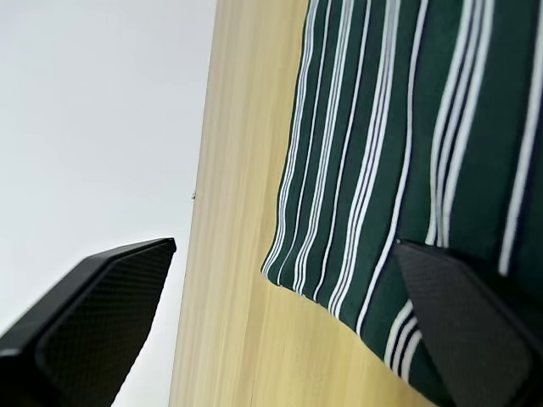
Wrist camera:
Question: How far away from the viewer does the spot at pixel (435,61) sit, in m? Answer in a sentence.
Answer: The depth of the spot at pixel (435,61) is 0.097 m.

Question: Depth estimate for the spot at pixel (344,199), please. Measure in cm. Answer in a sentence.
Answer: The depth of the spot at pixel (344,199) is 14.3 cm.

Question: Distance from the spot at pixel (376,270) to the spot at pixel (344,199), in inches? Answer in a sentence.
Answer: The real-world distance between the spot at pixel (344,199) and the spot at pixel (376,270) is approximately 1.7 in.

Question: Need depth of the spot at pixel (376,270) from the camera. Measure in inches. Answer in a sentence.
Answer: From the lens, the spot at pixel (376,270) is about 4.7 in away.

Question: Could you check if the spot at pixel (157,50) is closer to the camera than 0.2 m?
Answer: no

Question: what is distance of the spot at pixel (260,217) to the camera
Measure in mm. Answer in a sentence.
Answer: Measured from the camera, the spot at pixel (260,217) is 246 mm away.

